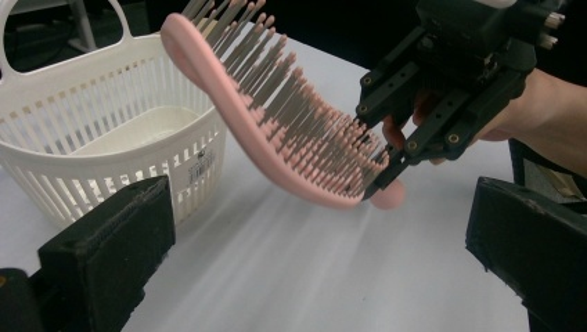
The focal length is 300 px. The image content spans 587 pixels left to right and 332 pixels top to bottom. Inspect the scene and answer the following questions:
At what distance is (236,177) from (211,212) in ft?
0.155

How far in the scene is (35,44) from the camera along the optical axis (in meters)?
1.523

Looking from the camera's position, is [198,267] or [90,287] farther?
[198,267]

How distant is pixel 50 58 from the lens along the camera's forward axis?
147.1 centimetres

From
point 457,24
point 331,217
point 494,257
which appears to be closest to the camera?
point 494,257

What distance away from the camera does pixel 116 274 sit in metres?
0.062

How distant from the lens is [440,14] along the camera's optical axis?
0.157 m

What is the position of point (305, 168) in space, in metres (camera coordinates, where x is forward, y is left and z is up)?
(0.111, -0.004, -0.001)

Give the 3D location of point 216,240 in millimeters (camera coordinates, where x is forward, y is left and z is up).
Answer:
(248, 64, -61)

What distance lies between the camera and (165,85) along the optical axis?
0.282m

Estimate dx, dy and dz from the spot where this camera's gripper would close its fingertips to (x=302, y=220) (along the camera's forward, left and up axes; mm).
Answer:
(165, 1, -43)

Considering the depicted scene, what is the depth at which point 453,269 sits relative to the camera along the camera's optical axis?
271 mm

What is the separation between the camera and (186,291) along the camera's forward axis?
0.216 m

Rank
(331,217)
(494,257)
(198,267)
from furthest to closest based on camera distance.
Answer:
(331,217) > (198,267) > (494,257)

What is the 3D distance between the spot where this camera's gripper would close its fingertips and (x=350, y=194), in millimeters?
32

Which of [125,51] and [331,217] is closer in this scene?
[125,51]

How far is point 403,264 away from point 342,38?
3.555 ft

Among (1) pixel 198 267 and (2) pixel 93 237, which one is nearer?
(2) pixel 93 237

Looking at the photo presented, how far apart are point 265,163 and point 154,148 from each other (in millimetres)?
109

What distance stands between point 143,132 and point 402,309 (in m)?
0.278

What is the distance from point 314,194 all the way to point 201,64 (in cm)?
6.1

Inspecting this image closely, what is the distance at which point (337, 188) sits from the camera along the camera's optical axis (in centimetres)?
13.1

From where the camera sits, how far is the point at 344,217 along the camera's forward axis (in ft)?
0.948

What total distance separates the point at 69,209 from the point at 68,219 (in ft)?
0.051

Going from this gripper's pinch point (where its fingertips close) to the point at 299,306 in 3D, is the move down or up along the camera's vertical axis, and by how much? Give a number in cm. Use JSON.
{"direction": "down", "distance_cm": 9.7}

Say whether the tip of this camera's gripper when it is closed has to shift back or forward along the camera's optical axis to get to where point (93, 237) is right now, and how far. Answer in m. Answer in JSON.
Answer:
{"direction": "back", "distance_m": 0.058}

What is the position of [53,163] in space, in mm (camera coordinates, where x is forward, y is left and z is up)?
(156, 126, 1)
